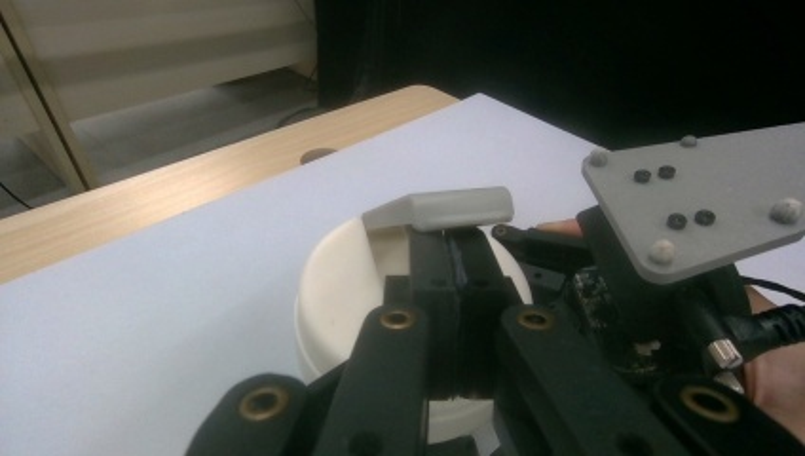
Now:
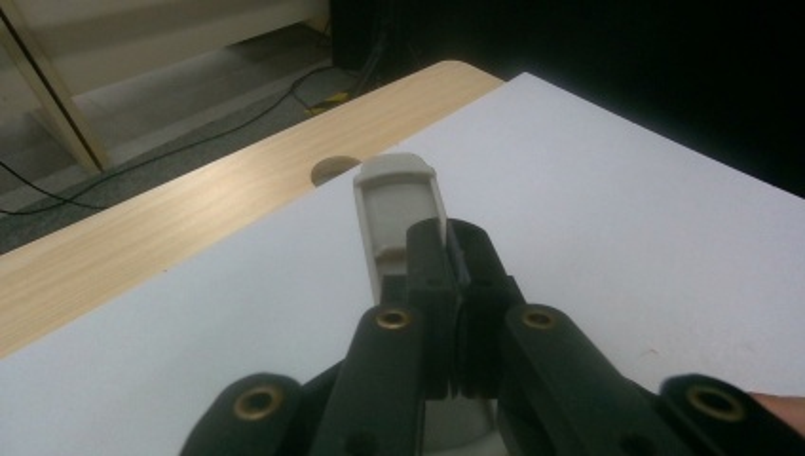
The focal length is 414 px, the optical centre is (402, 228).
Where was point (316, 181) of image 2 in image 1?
[302, 160]
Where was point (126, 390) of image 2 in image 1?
[150, 287]
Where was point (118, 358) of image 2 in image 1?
[144, 267]
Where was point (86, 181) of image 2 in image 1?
hidden
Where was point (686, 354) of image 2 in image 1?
hidden
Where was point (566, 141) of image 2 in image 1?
[508, 141]
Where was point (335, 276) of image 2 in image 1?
[316, 222]
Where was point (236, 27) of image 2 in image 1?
[229, 67]
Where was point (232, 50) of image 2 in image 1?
[223, 90]
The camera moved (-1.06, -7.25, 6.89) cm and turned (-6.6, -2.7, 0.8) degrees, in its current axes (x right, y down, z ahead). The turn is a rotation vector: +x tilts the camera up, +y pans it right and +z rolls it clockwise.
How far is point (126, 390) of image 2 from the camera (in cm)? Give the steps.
Match in image 1: (150, 287)
Lens distortion: small
Without the rotation = (150, 287) rotated by (6.6, 2.7, -0.8) degrees = (179, 241)
Disparity in y = 241 - 390 = -149 px
Pixels from centre = 241 - 228 = 13 px
Depth = (focal length * move down - pixels from centre * move ahead) / disparity = (414 * (-7.25) - 13 * 6.89) / (-149) = (-3001.5 - 89.57) / (-149) = -3091.07 / (-149) = 20.7 cm
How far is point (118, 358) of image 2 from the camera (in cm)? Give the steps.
Match in image 1: (144, 267)
Lens distortion: small
Without the rotation = (144, 267) rotated by (6.6, 2.7, -0.8) degrees = (172, 222)
Disparity in y = 222 - 358 = -136 px
Pixels from centre = 222 - 228 = -6 px
Depth = (focal length * move down - pixels from centre * move ahead) / disparity = (414 * (-7.25) - (-6) * 6.89) / (-136) = (-3001.5 - (-41.34)) / (-136) = -2960.16 / (-136) = 21.8 cm
